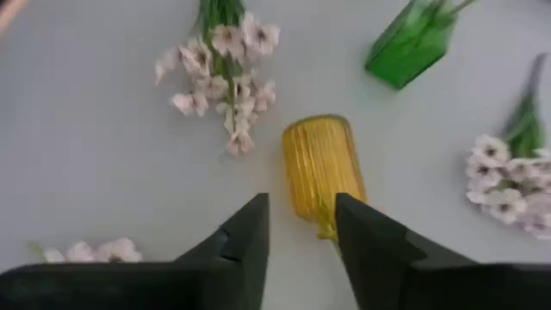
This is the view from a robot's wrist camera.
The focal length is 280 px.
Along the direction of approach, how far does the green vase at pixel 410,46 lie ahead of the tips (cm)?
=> 19.6 centimeters from the fingertips.
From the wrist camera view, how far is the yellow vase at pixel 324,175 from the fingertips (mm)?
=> I estimate 106 millimeters.
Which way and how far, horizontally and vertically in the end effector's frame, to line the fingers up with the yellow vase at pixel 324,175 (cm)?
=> The gripper should go 2.5 centimeters right and 3.2 centimeters down.
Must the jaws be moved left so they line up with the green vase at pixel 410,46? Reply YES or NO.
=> NO.
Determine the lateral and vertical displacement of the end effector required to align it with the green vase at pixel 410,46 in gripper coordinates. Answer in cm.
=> The sideways and vertical offset from the gripper's axis to the green vase at pixel 410,46 is 12.0 centimeters right and 6.1 centimeters up.
